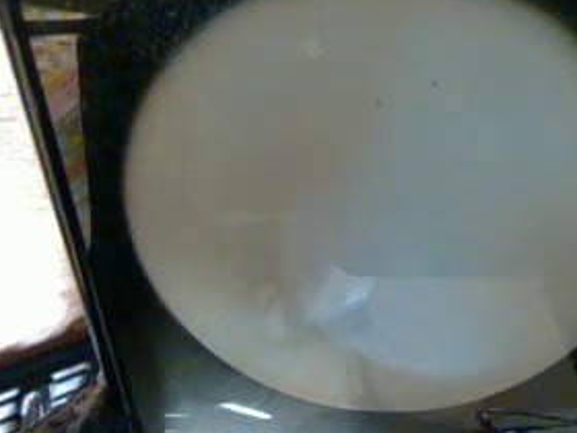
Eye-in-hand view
**What's the camera depth reading for the spot at pixel [409, 75]?**
0.066 m

**The spot at pixel [409, 75] to the spot at pixel [334, 170], how far?**
0.013 m

**What depth would a depth sensor at the camera report for the spot at pixel [361, 15]?**
0.064 m

**Depth to the spot at pixel [180, 279], please.**
0.082 m

